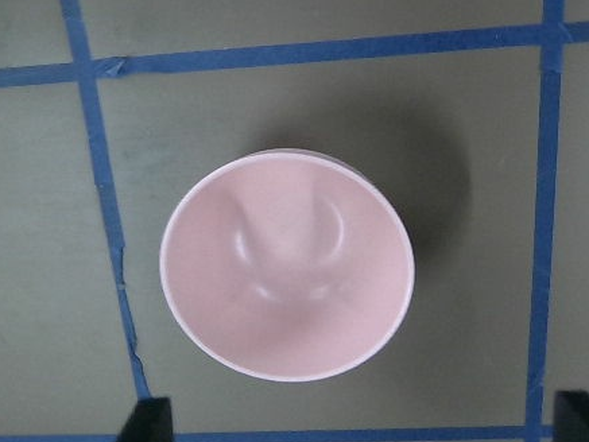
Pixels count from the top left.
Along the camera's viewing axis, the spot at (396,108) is 31.5 cm out.
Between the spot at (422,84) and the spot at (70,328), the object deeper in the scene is the spot at (70,328).
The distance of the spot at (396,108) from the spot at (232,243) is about 11.4 cm.
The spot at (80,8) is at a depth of 31.0 cm.
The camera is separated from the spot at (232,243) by 34.4 cm.
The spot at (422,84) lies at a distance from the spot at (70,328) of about 25.1 cm.
